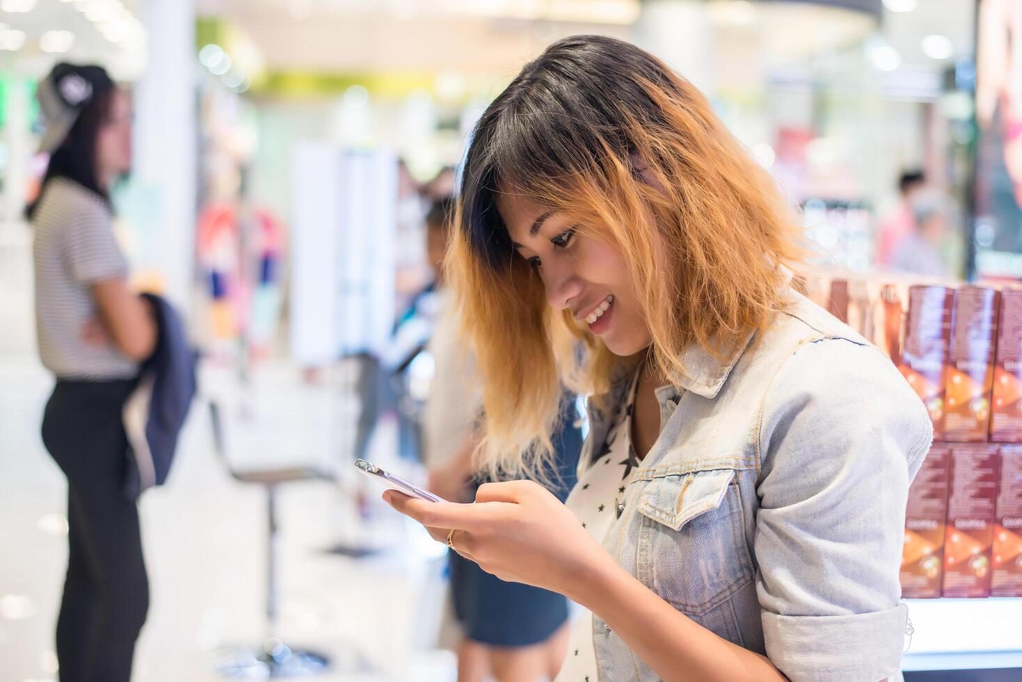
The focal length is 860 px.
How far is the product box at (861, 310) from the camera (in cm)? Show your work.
Opposite edges: (862, 280), (859, 334)
True span: about 8.2 cm
Span in pixels = sqrt((862 - 859)^2 + (334 - 280)^2) = 54 px
Distance = focal length * true span / span in pixels = 860 * 8.2 / 54 = 130.6 cm
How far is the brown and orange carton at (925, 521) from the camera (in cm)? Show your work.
Opposite edges: (935, 444), (923, 598)
True span: about 23.3 cm
Span in pixels = sqrt((935 - 923)^2 + (598 - 444)^2) = 154 px
Distance = focal length * true span / span in pixels = 860 * 23.3 / 154 = 130.1 cm
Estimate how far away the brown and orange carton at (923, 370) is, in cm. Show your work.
Opposite edges: (948, 287), (935, 436)
True span: about 22.4 cm
Span in pixels = sqrt((948 - 935)^2 + (436 - 287)^2) = 150 px
Distance = focal length * true span / span in pixels = 860 * 22.4 / 150 = 128.4 cm
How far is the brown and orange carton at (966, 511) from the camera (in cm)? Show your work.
Opposite edges: (975, 444), (964, 598)
True span: about 23.3 cm
Span in pixels = sqrt((975 - 964)^2 + (598 - 444)^2) = 154 px
Distance = focal length * true span / span in pixels = 860 * 23.3 / 154 = 130.1 cm
